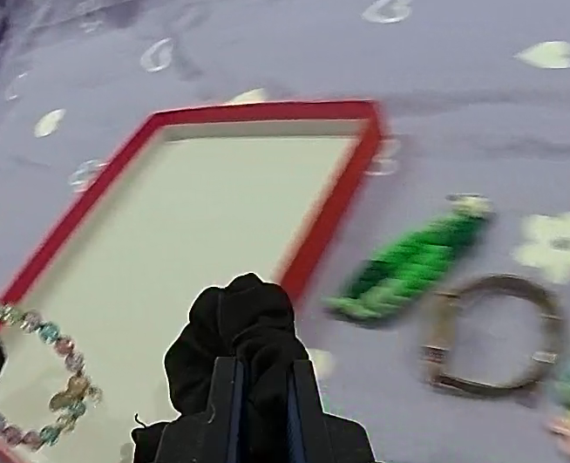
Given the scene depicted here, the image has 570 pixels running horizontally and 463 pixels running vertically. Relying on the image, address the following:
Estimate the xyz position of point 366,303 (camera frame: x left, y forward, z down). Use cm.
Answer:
(-3.9, 25.2, 3.4)

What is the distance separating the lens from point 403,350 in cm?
23.6

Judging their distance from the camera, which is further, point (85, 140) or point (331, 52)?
point (85, 140)

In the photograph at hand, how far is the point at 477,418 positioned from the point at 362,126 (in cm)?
18.2

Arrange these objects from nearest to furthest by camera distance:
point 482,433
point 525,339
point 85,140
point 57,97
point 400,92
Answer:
point 482,433 < point 525,339 < point 400,92 < point 85,140 < point 57,97

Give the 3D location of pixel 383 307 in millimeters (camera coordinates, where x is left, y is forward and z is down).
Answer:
(-46, 247, 35)

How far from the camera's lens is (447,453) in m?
0.195

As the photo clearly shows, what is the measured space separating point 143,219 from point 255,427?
291 millimetres

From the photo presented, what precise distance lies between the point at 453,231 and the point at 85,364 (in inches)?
8.94

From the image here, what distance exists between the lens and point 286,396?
12.2 centimetres

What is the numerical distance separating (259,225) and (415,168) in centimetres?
10.3

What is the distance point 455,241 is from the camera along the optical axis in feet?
0.836

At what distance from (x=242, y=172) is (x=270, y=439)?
0.277 meters

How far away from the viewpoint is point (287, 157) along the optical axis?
37.2cm

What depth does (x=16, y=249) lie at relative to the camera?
0.419 m

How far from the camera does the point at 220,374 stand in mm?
111

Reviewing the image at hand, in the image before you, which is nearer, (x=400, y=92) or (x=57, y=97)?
(x=400, y=92)

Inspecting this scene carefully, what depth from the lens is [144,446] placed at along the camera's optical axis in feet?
0.422

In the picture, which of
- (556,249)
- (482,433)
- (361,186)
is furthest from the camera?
(361,186)

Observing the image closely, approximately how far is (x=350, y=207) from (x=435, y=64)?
0.428 feet

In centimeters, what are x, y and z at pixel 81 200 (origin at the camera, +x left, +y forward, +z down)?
(15.8, 39.6, -2.5)

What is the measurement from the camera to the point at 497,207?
0.882ft

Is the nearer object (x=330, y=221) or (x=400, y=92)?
(x=330, y=221)
